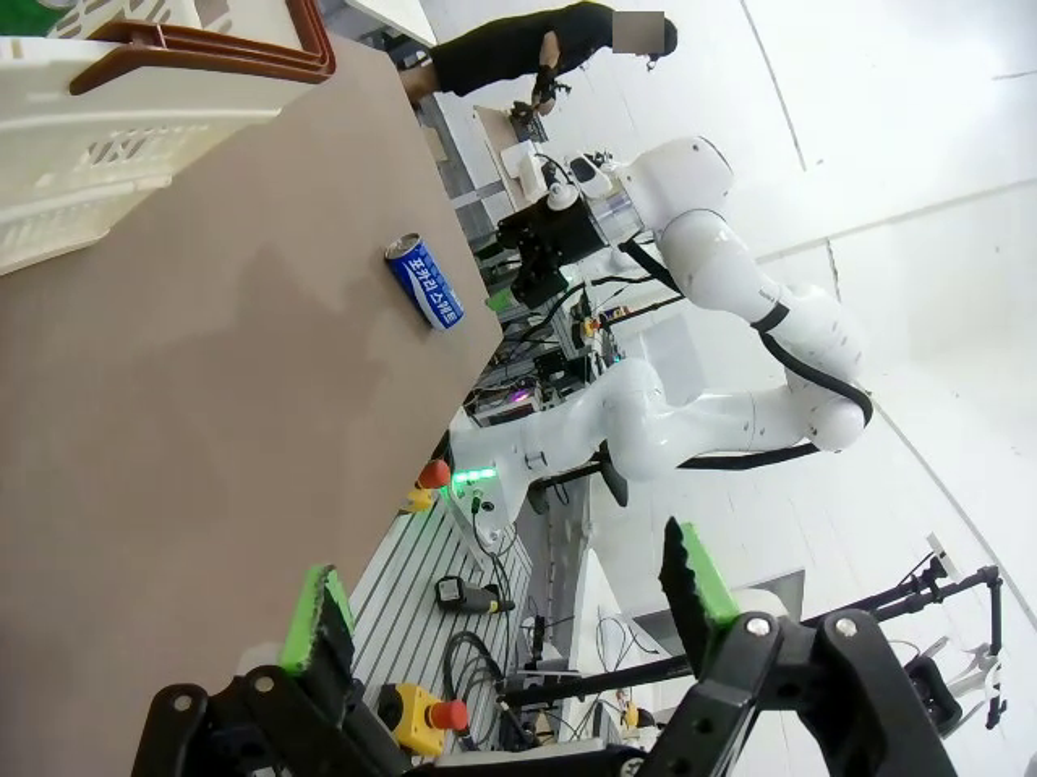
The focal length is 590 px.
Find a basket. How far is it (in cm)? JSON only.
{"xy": [132, 114], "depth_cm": 16.4}
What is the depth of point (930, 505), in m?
3.08
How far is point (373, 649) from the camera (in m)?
0.68
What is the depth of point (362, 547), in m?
0.51
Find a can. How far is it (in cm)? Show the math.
Pixel: (425, 280)
Edge pixels: (396, 240), (454, 326)
Size in pixels = √((454 − 396)² + (326 − 240)²) = 104 px
Physical size ≈ 14.2 cm
Depth = focal length × physical size ÷ size in pixels = 590 × 14.2 ÷ 104 = 80.6 cm
